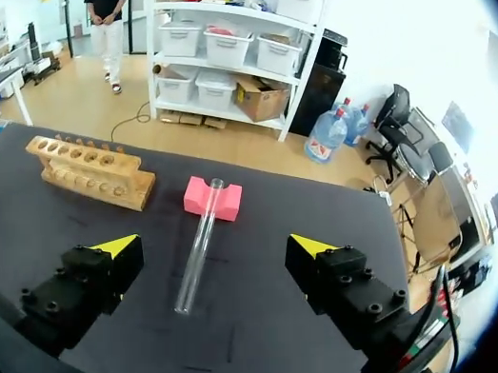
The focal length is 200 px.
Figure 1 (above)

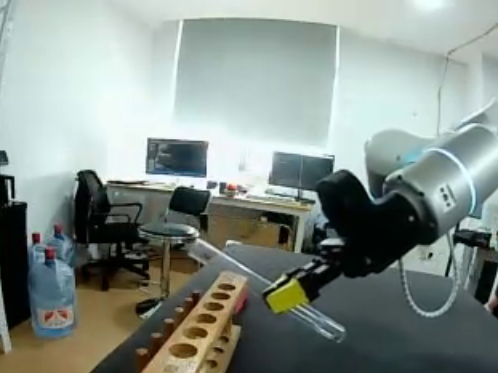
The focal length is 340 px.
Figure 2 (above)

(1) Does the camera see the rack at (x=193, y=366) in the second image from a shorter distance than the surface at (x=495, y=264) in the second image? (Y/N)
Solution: Y
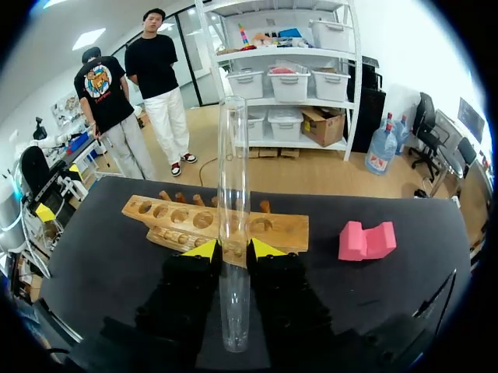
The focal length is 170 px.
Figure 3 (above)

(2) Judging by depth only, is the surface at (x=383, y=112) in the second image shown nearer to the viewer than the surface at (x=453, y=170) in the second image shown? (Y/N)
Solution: N
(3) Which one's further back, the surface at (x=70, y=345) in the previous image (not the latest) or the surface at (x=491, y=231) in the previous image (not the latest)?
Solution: The surface at (x=491, y=231) in the previous image (not the latest) is farther.
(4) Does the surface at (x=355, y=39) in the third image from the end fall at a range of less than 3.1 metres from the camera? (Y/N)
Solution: Y
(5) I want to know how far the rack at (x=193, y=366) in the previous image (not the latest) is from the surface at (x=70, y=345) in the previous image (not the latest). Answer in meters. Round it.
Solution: roughly 1.7 metres
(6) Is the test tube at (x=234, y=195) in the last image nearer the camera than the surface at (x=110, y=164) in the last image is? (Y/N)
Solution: Y
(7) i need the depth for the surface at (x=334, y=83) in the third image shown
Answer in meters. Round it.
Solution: I'd estimate 0.9 metres.
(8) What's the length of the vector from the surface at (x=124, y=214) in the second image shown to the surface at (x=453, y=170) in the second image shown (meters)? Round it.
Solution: roughly 2.9 metres
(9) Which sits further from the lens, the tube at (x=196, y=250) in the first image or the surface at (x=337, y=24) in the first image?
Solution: the surface at (x=337, y=24) in the first image
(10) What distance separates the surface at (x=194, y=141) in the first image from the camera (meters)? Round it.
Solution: Its depth is about 1.5 metres.
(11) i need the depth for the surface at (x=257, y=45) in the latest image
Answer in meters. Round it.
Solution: Somewhere near 0.9 metres.
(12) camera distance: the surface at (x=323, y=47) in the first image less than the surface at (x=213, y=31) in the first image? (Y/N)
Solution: N
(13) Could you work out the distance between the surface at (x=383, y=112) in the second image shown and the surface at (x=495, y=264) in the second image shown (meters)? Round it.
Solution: approx 1.6 metres
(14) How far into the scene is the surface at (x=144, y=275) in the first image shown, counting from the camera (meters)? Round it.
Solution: 0.2 metres.
